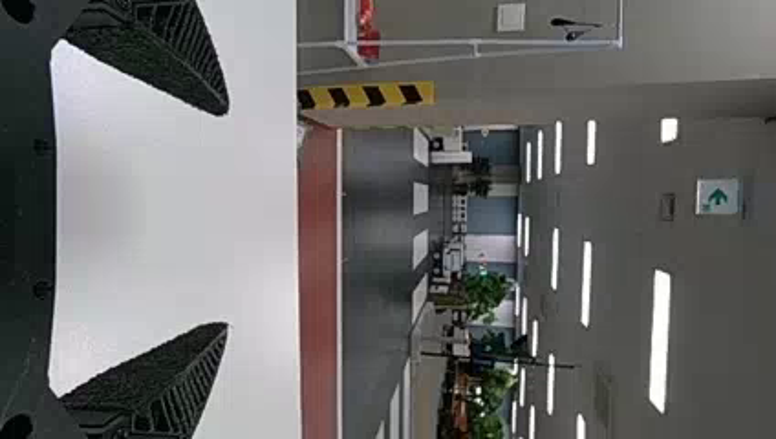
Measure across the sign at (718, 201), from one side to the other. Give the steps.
True span ~ 22.1 cm
Edges: (718, 180), (718, 214)
Span in the image = 214 - 180 = 34 px
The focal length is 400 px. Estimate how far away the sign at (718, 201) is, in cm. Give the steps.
Distance from the camera = focal length * true span / span in the image = 400 * 22.1 / 34 = 260.0 cm
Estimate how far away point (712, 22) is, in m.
1.66
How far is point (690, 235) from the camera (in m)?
3.13
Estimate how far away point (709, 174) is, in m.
2.90
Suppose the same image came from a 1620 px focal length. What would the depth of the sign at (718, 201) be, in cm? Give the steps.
Distance from the camera = focal length * true span / span in the image = 1620 * 22.1 / 34 = 1053.0 cm
